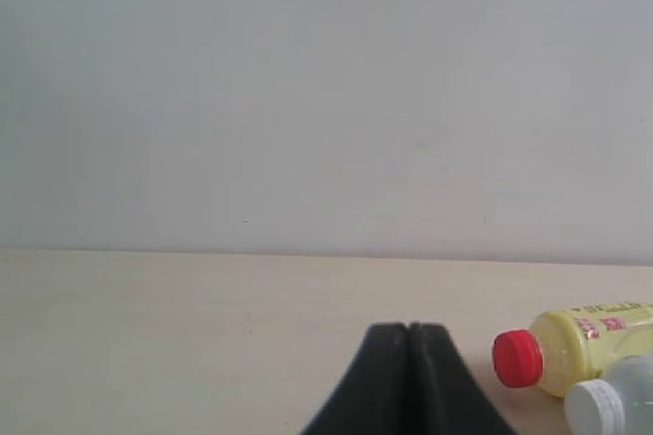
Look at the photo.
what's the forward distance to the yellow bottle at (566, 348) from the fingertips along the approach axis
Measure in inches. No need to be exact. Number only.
13
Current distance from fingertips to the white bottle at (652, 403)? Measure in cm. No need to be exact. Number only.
37
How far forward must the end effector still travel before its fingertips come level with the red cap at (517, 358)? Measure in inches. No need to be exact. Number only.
12
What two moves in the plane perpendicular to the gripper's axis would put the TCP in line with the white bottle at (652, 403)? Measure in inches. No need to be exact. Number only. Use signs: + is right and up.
(6, -8)
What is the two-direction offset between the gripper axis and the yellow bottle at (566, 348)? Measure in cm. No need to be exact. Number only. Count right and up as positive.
(11, -20)
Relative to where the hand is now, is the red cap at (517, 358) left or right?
right
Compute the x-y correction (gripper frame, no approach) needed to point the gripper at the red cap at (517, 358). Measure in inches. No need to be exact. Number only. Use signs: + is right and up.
(3, -8)
